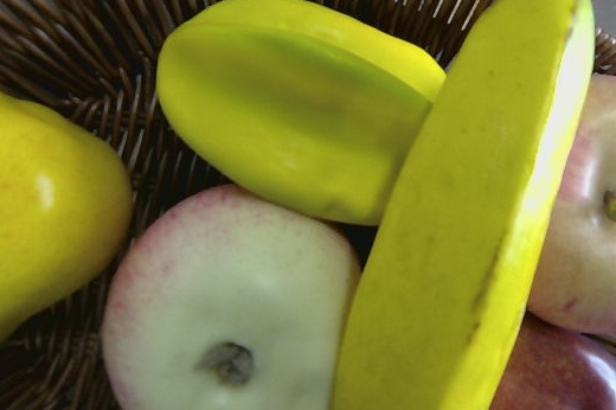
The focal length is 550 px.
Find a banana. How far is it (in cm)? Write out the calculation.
Location: (443, 287)
Edges: (395, 183), (545, 228)
Apparent size = √((545 − 395)² + (228 − 183)²) = 157 px
True size ≈ 3.9 cm
Distance from the camera = focal length × true size / apparent size = 550 × 3.9 / 157 = 13.7 cm
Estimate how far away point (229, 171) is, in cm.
15.8
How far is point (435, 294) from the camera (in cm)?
12.7
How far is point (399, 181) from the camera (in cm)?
14.4
